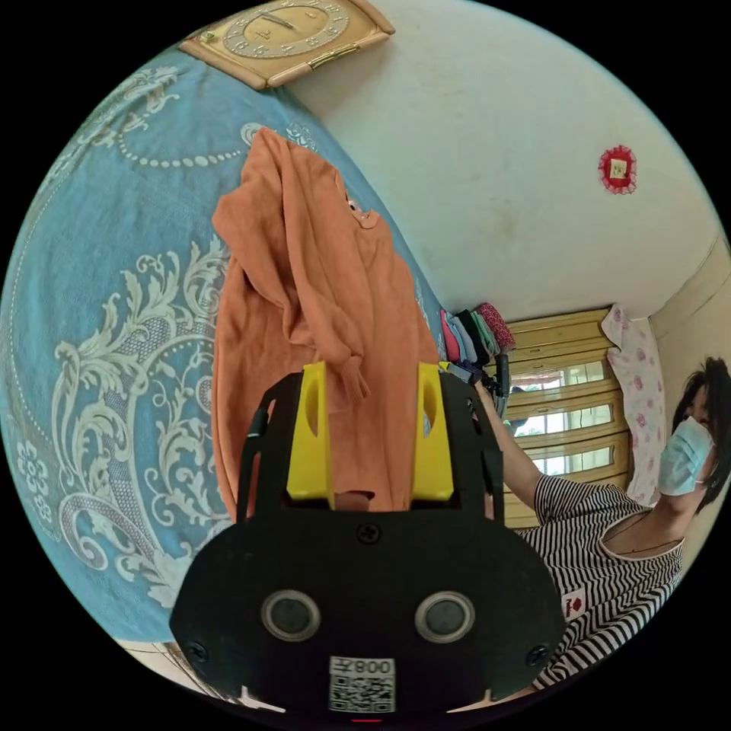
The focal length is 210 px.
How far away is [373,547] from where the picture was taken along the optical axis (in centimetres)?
4.4

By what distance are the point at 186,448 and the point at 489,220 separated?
4.358 ft

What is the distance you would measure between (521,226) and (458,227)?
369 millimetres

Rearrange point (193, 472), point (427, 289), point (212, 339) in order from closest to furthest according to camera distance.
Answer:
1. point (193, 472)
2. point (212, 339)
3. point (427, 289)

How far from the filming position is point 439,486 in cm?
6.3

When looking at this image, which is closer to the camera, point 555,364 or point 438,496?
point 438,496

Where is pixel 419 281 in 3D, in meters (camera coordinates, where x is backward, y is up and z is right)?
(-1.126, 0.512, 0.289)

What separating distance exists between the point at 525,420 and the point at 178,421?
2410 mm

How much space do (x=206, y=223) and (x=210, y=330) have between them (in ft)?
0.473

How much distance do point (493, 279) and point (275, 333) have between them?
1.579m

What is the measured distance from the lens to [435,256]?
1.127 meters

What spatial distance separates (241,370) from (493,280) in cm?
165.0

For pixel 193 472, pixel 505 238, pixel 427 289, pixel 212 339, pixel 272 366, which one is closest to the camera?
pixel 193 472

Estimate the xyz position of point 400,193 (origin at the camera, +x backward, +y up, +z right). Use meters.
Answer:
(-0.719, 0.763, 0.137)

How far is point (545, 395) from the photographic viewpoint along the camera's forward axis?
5.528 ft

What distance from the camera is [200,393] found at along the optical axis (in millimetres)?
182

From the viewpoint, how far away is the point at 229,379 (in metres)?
0.202

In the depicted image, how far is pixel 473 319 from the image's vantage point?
1525 mm

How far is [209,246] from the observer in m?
0.192

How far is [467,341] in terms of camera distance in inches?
59.37

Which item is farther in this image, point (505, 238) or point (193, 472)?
point (505, 238)

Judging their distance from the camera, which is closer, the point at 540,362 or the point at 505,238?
the point at 505,238

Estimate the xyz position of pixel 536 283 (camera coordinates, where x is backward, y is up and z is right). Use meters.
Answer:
(-1.273, 0.687, 1.310)
